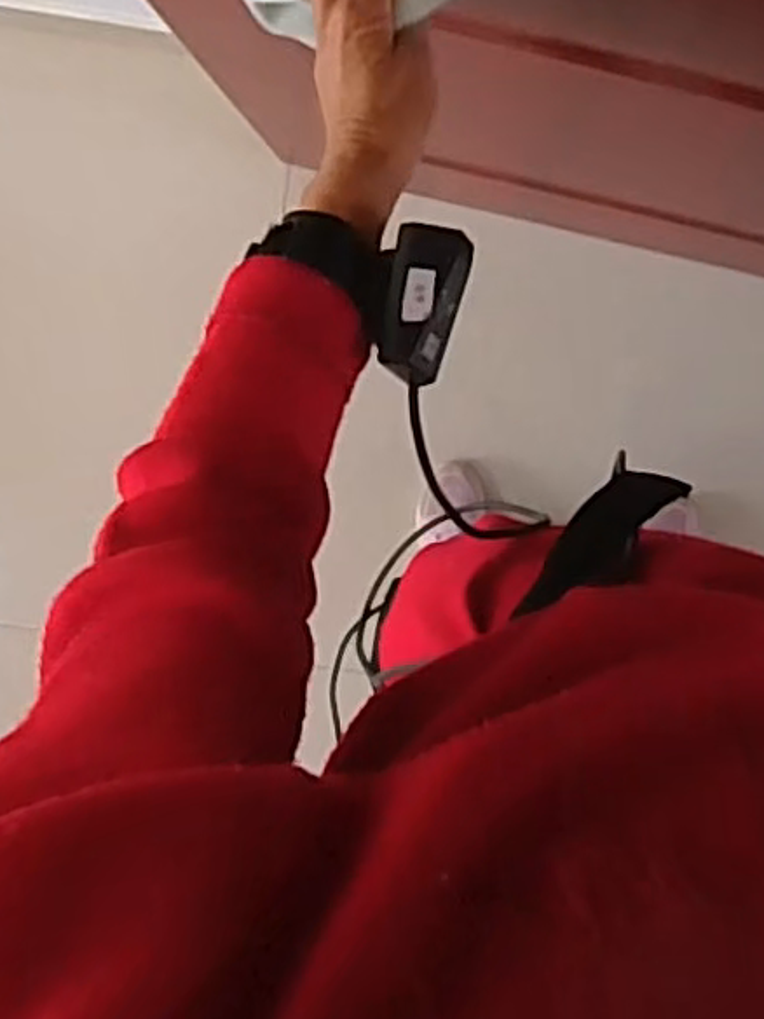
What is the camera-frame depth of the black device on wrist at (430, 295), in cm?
47.1
